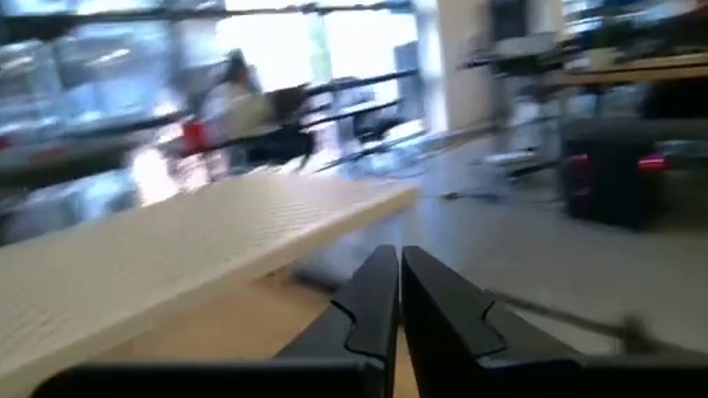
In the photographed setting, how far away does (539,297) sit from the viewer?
201.8 cm

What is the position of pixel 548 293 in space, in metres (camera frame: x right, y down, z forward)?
(0.892, 0.431, 2.032)

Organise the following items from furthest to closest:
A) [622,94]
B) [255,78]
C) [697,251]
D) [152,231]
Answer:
[255,78]
[622,94]
[697,251]
[152,231]

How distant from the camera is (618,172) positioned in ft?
8.404

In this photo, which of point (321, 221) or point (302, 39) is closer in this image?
point (321, 221)

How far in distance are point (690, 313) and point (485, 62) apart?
217.9 cm

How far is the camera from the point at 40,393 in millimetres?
36

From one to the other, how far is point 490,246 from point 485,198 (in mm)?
845

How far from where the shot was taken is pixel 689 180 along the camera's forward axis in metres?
3.082

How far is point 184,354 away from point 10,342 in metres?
0.282

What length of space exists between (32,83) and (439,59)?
3674 mm

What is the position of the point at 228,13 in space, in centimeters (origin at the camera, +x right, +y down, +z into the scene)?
(-108.5, -160.9, 380.4)

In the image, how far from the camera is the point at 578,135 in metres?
2.678

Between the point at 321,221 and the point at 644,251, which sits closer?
the point at 321,221

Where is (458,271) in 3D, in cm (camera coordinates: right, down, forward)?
(55.5, 37.9, 234.9)

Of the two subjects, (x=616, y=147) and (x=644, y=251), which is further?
(x=616, y=147)

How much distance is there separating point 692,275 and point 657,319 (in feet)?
1.461

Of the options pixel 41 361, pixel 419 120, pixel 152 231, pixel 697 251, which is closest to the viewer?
pixel 41 361

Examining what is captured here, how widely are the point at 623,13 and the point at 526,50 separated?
852 mm

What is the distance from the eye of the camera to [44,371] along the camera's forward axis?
0.201m

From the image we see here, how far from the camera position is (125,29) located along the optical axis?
11.172 ft

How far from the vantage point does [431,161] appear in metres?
4.555

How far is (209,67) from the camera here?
3.768 m
